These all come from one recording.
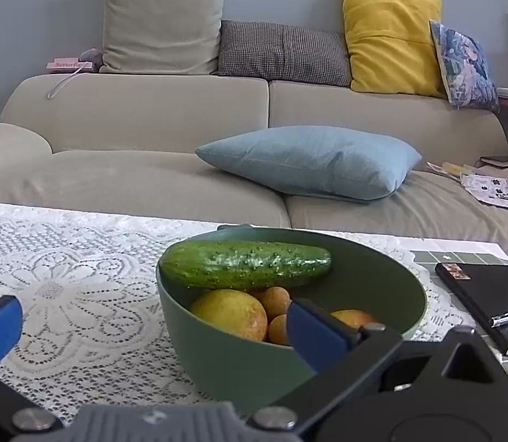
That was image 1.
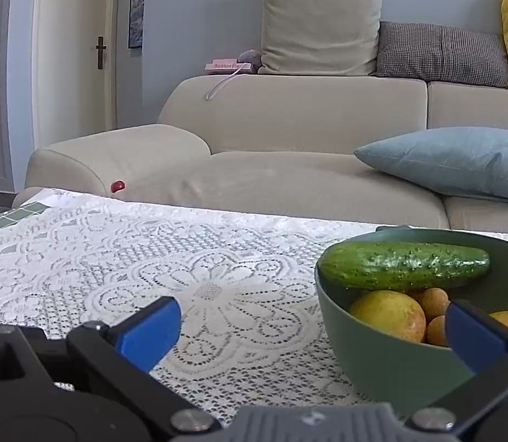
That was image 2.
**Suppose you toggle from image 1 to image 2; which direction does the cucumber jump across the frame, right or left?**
Right

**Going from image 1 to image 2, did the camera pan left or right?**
Left

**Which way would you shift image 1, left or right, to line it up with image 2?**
Right

